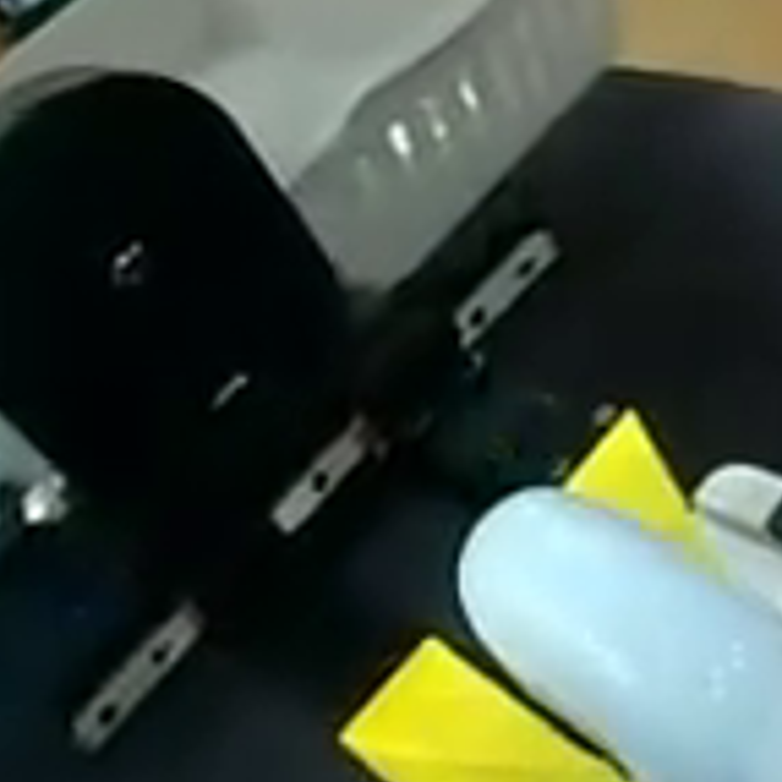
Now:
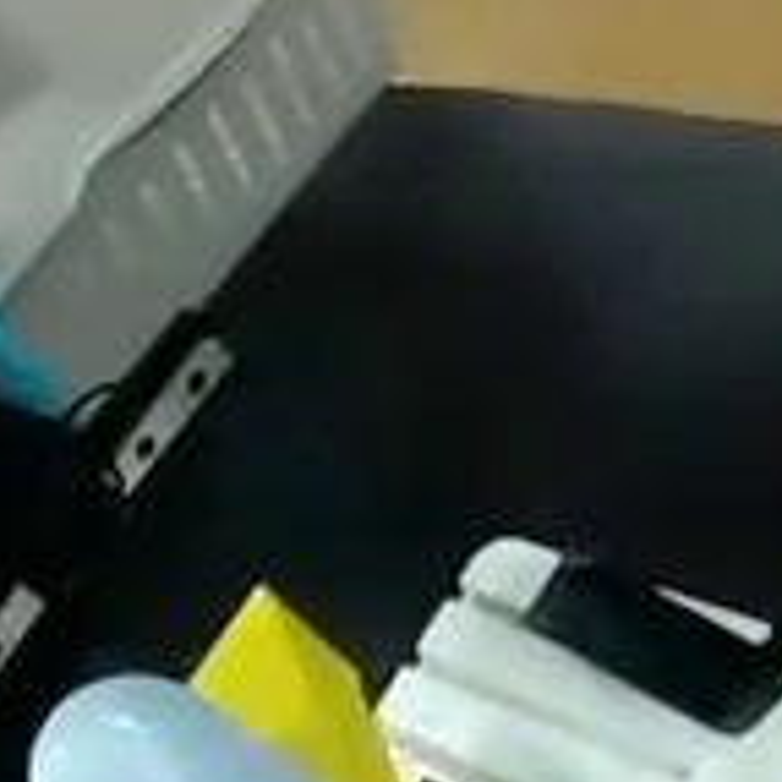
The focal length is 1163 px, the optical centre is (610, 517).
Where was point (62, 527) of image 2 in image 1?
[410, 371]
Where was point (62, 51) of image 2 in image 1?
[273, 11]
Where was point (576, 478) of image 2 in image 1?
out of view
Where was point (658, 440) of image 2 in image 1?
out of view
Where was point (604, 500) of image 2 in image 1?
out of view
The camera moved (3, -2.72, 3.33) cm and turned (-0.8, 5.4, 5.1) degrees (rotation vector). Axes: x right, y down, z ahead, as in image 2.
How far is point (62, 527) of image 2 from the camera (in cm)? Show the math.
Same point in image 1: (410, 371)
Lens distortion: too large to triangulate
Depth: about 18.3 cm
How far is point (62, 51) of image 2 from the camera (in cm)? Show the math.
Same point in image 1: (273, 11)
Lens distortion: too large to triangulate
Depth: about 54.9 cm
